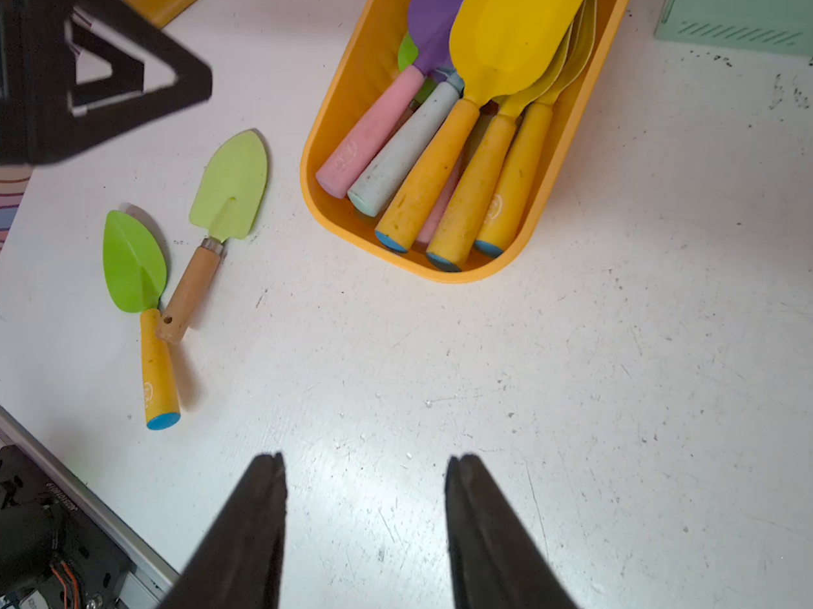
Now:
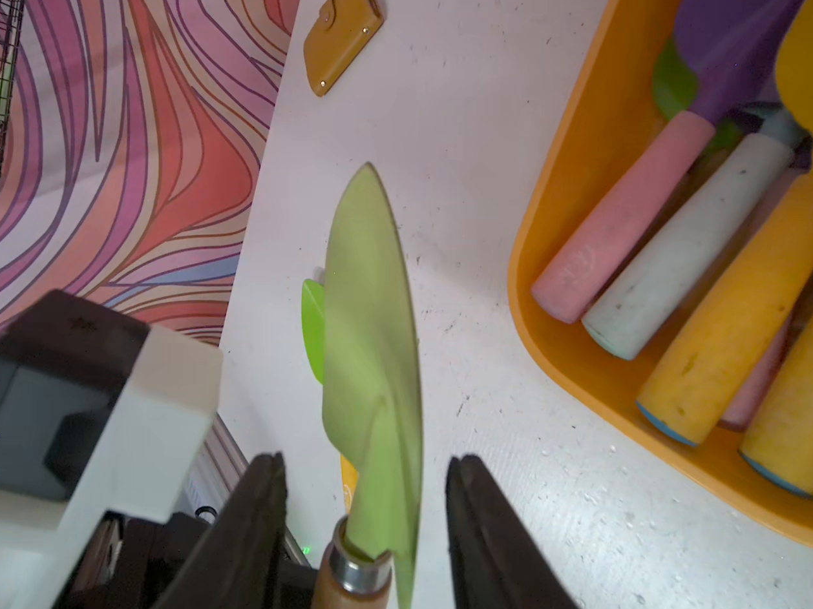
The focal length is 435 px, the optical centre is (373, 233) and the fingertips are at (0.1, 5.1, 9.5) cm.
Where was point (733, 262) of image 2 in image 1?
[427, 147]
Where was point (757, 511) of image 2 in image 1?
[429, 273]
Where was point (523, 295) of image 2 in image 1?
[311, 180]
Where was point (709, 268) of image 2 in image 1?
[416, 154]
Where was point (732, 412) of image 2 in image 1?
[423, 236]
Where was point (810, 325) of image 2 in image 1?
[459, 181]
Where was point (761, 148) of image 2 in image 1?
[445, 89]
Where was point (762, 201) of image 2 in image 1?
[444, 117]
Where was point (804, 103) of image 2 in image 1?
[461, 62]
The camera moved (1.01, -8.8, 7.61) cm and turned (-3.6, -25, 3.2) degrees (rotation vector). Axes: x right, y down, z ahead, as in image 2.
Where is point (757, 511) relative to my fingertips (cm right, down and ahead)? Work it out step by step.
Same point in image 1: (429, 273)
Lens distortion: small
With the camera's turn undone = (429, 273) rotated by (3.6, 25, -3.2) degrees = (650, 240)
Disparity in y = 240 - 511 = -271 px
Pixels from centre = 240 - 233 = 7 px
Depth = (focal length * move down - pixels from centre * move ahead) / disparity = (435 * (-8.8) - 7 * 7.61) / (-271) = (-3828 - 53.27) / (-271) = -3881.27 / (-271) = 14.3 cm
Right of the camera: about 12.7 cm
Down from the camera: about 8.5 cm
From the fingertips = (right, down, depth) - fingertips = (12.7, 8.5, 14.3) - (0.1, 5.1, 9.5) = (12.6, 3.4, 4.8) cm
Would the fingertips close on that exact spot? no
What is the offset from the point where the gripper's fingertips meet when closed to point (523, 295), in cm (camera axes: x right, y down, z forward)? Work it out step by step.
Same point in image 1: (311, 180)
Lens distortion: small
With the camera's turn undone = (311, 180) rotated by (3.6, 25, -3.2) degrees = (501, 148)
Disparity in y = 148 - 295 = -147 px
Pixels from centre = 148 - 233 = -85 px
Depth = (focal length * move down - pixels from centre * move ahead) / disparity = (435 * (-8.8) - (-85) * 7.61) / (-147) = (-3828 - (-646.85)) / (-147) = -3181.15 / (-147) = 21.6 cm
Right of the camera: about 7.5 cm
Down from the camera: about 2.9 cm
From the fingertips = (right, down, depth) - fingertips = (7.5, 2.9, 21.6) - (0.1, 5.1, 9.5) = (7.4, -2.2, 12.1) cm
Would the fingertips close on that exact spot? no
